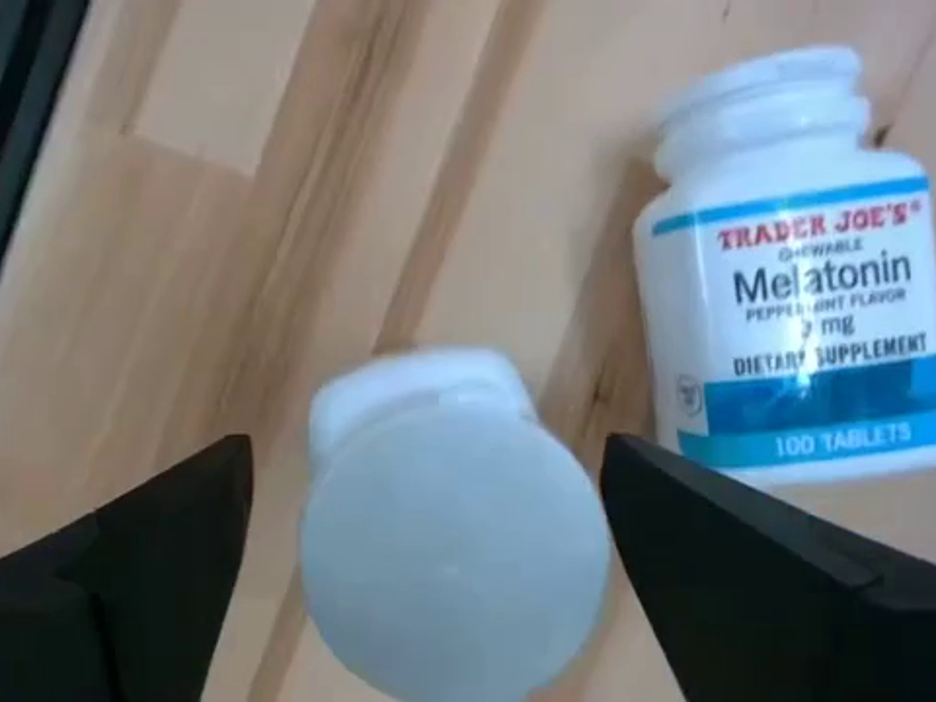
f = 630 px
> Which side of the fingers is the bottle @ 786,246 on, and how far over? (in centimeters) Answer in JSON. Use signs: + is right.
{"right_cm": 6.6}
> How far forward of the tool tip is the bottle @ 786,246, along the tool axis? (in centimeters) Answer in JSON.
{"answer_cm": 2.1}
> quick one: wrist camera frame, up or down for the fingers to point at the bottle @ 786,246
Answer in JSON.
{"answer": "up"}
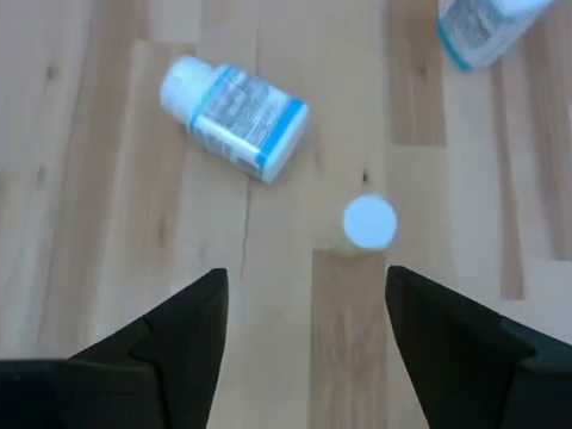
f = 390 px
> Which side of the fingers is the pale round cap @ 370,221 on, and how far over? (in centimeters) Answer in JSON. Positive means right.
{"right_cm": 3.7}
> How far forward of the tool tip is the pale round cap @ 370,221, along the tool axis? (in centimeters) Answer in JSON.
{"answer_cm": 8.0}
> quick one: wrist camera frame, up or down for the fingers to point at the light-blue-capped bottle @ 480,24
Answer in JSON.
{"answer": "up"}
